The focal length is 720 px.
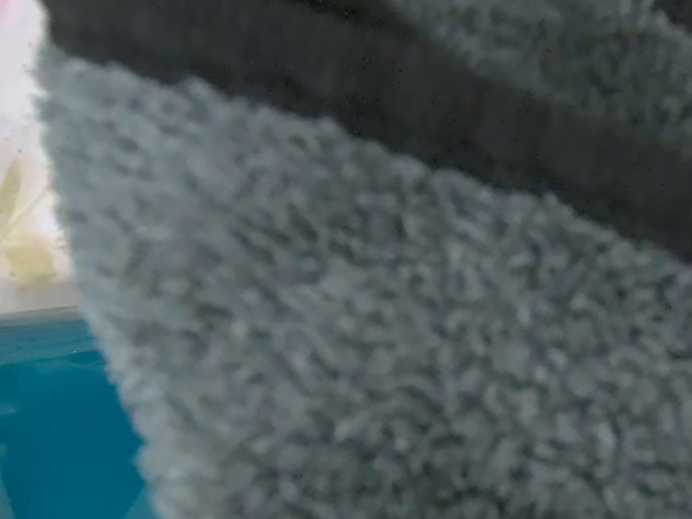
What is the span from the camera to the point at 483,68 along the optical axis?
0.07 m

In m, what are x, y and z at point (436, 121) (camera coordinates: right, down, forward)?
(0.007, -0.010, 0.056)

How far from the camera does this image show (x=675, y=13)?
0.06 metres

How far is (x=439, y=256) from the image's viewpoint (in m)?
0.06

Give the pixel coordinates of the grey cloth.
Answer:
(468, 386)

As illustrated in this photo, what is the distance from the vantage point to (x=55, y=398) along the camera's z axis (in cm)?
23.0

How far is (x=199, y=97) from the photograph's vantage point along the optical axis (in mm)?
60

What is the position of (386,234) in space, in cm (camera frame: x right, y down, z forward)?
(0.4, -0.2, 5.8)

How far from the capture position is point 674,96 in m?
0.06

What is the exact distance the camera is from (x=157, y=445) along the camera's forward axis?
0.06 meters

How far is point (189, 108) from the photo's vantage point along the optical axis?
0.06m
